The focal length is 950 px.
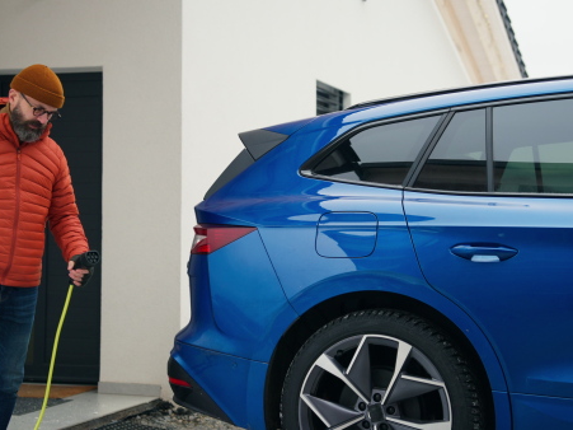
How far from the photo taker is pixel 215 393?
12.9 feet

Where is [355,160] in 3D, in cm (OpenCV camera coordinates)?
(29, -23, 394)

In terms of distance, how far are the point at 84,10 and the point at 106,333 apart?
246 cm

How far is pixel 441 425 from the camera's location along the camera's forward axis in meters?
3.53

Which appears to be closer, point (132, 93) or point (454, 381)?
point (454, 381)

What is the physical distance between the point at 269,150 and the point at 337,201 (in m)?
0.48

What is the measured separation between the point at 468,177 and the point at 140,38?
13.1 ft

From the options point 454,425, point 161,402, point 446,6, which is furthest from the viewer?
point 446,6

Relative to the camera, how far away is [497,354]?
349cm

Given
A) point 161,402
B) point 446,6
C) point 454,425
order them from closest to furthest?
point 454,425 < point 161,402 < point 446,6

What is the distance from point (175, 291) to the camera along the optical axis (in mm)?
7020

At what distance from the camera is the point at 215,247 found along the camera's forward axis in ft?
13.2

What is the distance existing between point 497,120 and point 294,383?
52.3 inches

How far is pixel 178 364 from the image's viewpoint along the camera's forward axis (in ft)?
13.4

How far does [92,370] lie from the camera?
7.48 metres

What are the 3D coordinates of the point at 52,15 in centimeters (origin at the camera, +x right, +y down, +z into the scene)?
(-179, -152, 729)

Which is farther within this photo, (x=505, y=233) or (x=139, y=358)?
(x=139, y=358)

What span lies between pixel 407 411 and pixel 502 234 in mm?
773

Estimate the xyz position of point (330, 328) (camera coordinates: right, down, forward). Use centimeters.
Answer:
(18, 45, 373)

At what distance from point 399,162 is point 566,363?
1034mm

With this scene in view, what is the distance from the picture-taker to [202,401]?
3976 mm

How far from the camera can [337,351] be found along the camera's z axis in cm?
370

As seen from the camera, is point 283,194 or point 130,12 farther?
point 130,12
